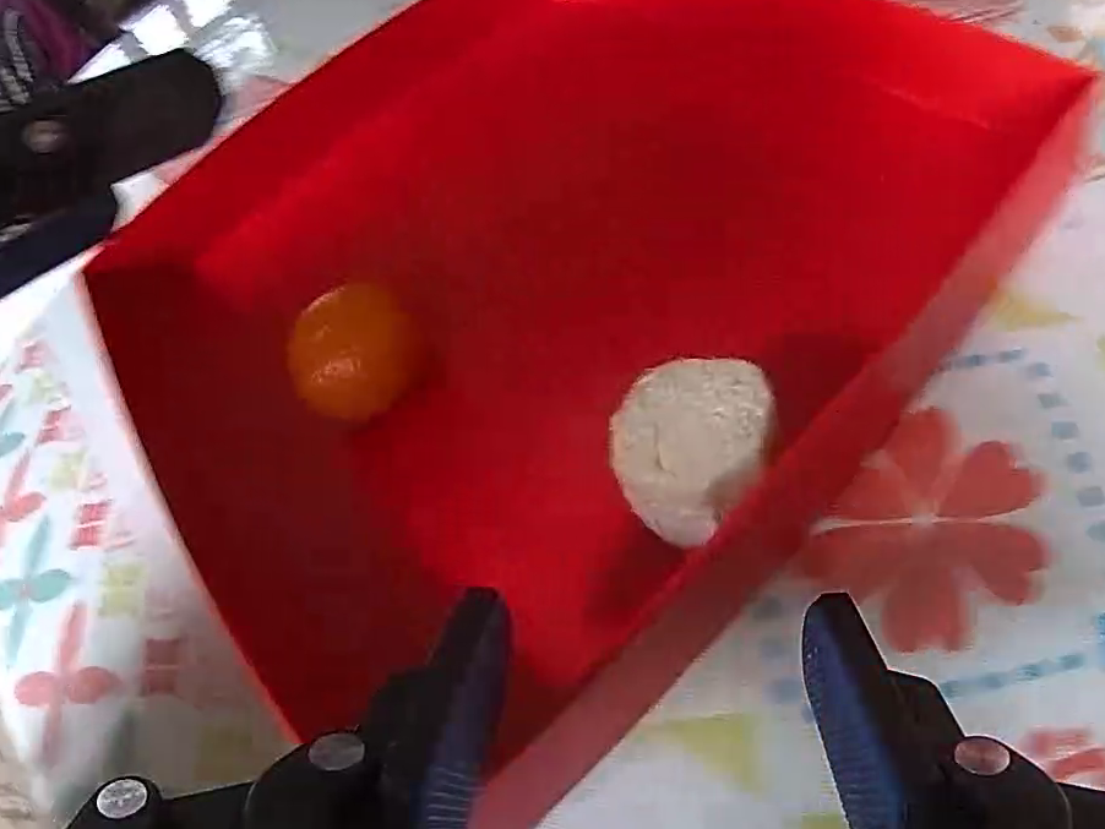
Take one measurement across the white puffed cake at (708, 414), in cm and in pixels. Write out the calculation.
Real size ≈ 3.4 cm
Opposite edges: (633, 511), (749, 362)
Size in pixels = sqrt((749 - 633)^2 + (511 - 362)^2) = 189 px
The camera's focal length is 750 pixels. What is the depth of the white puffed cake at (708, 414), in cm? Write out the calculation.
Distance = focal length * real size / size in pixels = 750 * 3.4 / 189 = 13.5 cm
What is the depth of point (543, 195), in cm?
21.6
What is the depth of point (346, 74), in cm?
24.5
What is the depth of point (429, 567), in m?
0.155
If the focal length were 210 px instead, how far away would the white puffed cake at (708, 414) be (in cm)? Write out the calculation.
Distance = focal length * real size / size in pixels = 210 * 3.4 / 189 = 3.8 cm
